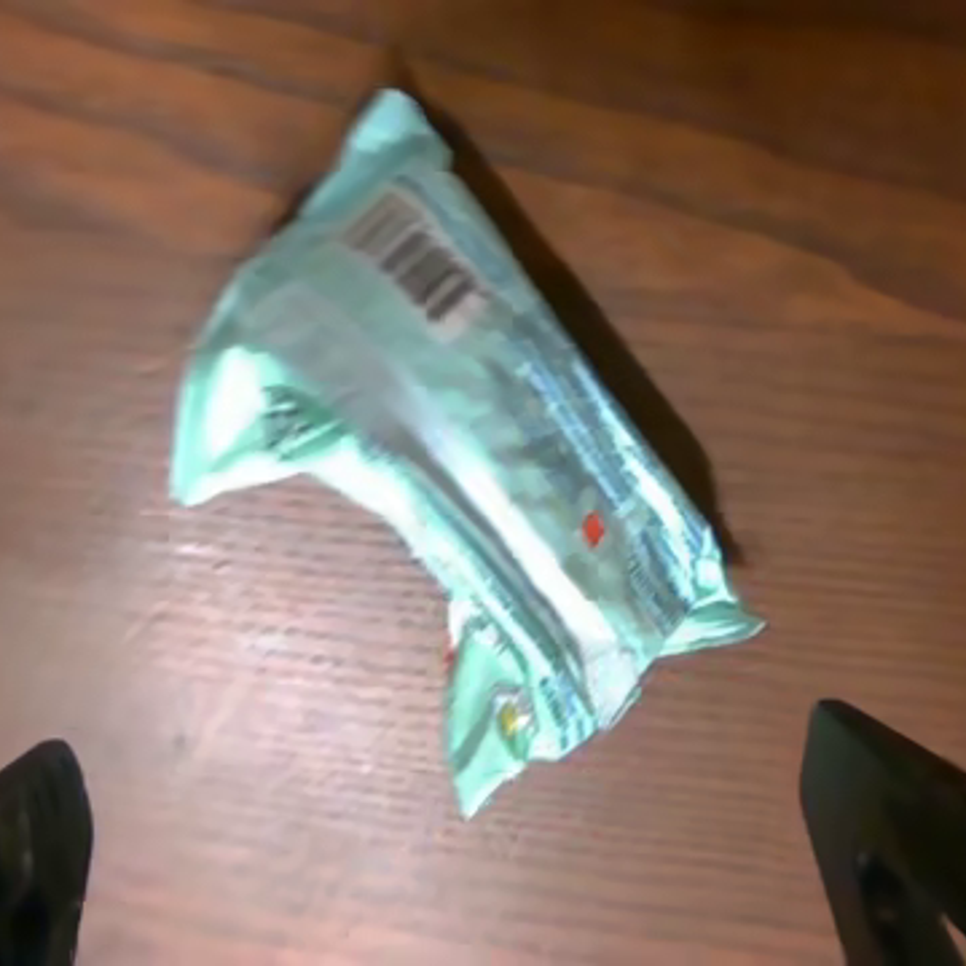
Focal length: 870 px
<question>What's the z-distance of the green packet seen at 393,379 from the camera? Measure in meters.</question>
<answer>~0.142 meters</answer>
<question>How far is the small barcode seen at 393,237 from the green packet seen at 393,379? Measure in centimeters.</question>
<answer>~2.5 centimeters</answer>
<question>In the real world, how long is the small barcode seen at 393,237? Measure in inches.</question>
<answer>~1.0 inches</answer>
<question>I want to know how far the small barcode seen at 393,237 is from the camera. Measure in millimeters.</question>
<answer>~147 millimeters</answer>
